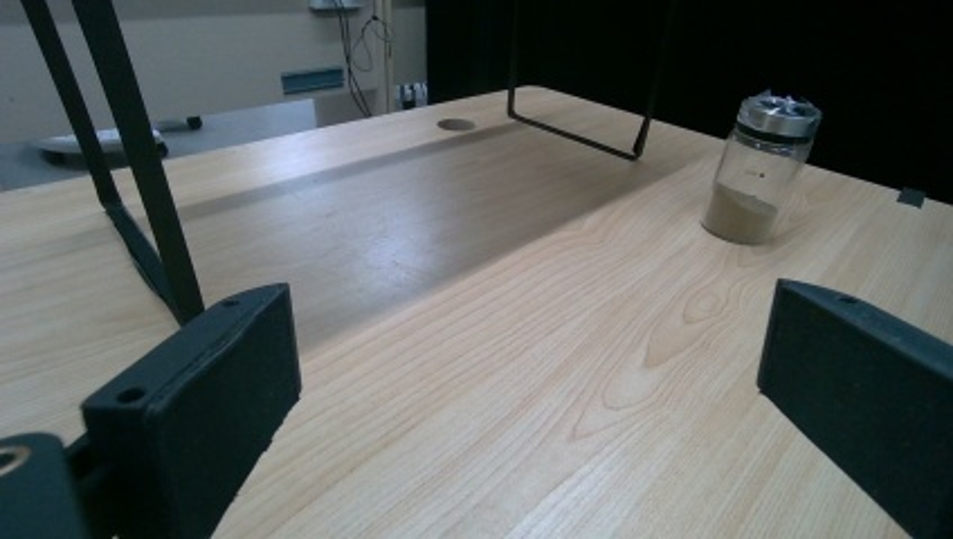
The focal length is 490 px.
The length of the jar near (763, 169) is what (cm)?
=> 12.8 cm
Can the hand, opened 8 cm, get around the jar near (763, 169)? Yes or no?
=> Yes
